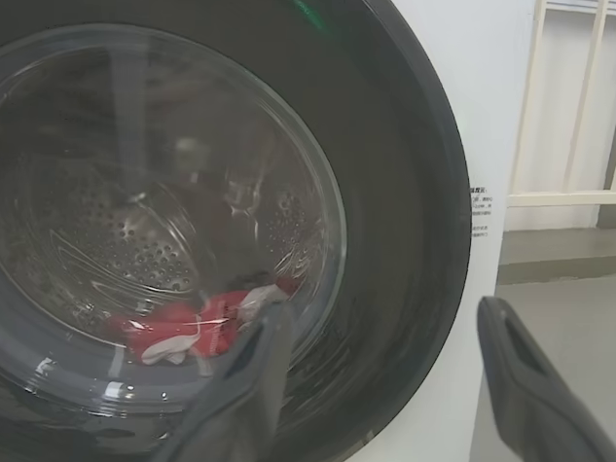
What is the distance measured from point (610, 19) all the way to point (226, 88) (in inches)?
53.76

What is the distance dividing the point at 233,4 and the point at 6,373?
0.33 m

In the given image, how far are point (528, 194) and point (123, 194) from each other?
124.9 centimetres

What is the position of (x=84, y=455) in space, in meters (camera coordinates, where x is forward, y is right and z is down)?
(0.404, -0.178, 0.181)

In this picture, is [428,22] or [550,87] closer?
[428,22]

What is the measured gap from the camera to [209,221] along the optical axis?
0.45 m

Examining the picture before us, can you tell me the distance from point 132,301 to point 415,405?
0.29 metres

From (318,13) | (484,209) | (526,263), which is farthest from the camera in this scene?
(526,263)

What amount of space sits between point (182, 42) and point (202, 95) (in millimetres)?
46

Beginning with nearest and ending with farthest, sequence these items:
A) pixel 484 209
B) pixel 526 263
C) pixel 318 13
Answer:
1. pixel 318 13
2. pixel 484 209
3. pixel 526 263

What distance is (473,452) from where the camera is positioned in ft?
2.32

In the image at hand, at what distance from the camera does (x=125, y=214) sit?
447mm

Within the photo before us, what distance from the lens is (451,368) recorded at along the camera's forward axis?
44.9cm

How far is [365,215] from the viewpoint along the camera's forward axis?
354mm

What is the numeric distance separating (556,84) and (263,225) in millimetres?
1204

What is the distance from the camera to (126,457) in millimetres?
411

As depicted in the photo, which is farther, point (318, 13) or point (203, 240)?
point (203, 240)

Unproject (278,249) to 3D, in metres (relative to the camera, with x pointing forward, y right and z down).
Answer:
(0.460, -0.025, 0.018)

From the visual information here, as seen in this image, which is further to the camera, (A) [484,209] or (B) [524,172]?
(B) [524,172]

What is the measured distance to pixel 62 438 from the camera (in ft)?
1.32

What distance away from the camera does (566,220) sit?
4.871 feet

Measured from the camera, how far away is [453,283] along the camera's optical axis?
1.174ft

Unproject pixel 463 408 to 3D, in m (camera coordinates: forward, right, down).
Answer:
(0.469, 0.162, 0.185)
